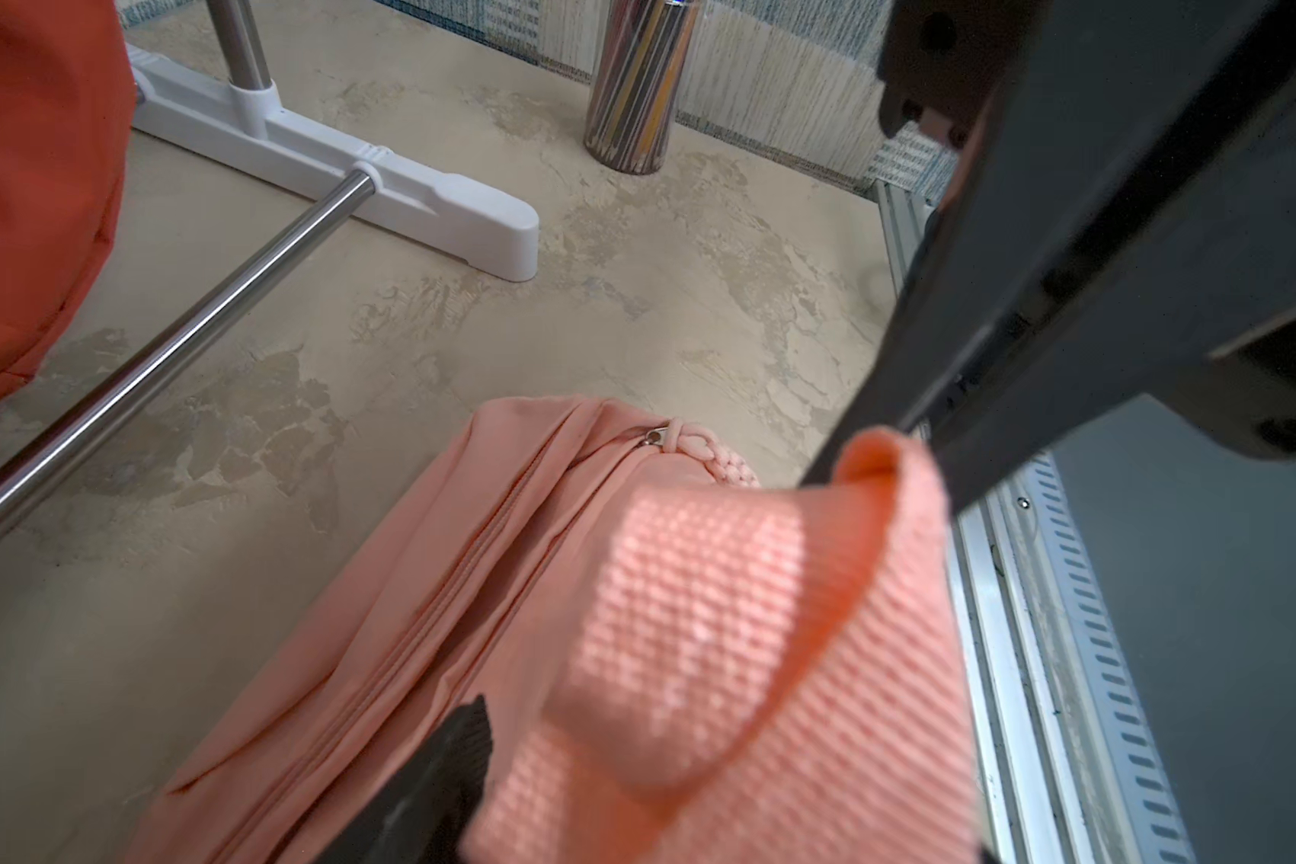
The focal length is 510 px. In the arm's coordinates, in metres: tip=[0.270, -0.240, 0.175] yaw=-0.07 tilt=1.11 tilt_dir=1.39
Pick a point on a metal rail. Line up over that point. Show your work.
Metal rail: pixel (122, 388)
Where the gripper would land: (583, 796)
Gap right in the picture ≈ -0.220 m
Gap up in the picture ≈ 0.137 m
Picture right, in the arm's axes = (cos(yaw), sin(yaw)) = (cos(-0.07), sin(-0.07)) = (0.998, -0.070)
Picture up, in the arm's axes = (-sin(yaw), cos(yaw)) = (0.070, 0.998)
Move = gap right × picture right + gap up × picture up = -0.220 × (0.998, -0.070) + 0.137 × (0.070, 0.998) = (-0.210, 0.152) m
New position = tip + move = (0.270, -0.240) + (-0.210, 0.152) = (0.060, -0.088) m
Distance to move = √((-0.210)² + 0.152²) = 0.259 m
Lined up already (within 0.02 m)? 0.259 ≥ 0.02, so no
